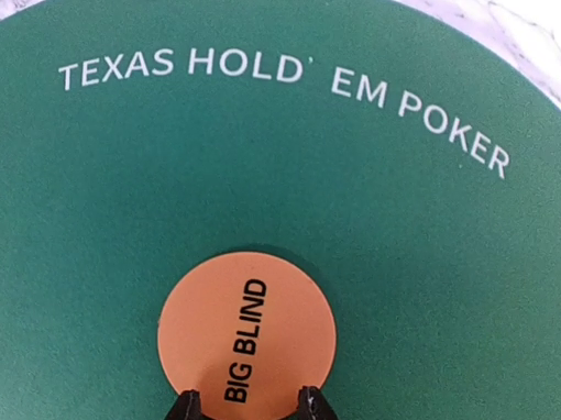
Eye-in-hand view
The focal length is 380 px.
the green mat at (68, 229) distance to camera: 4.0 in
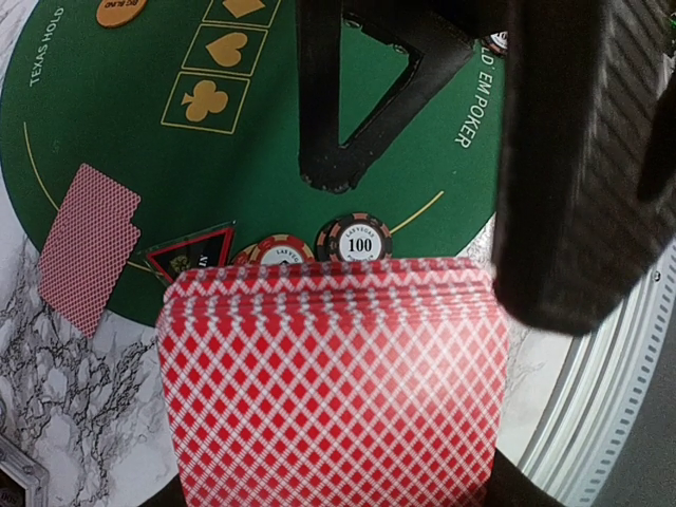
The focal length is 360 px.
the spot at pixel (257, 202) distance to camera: 8.6 in
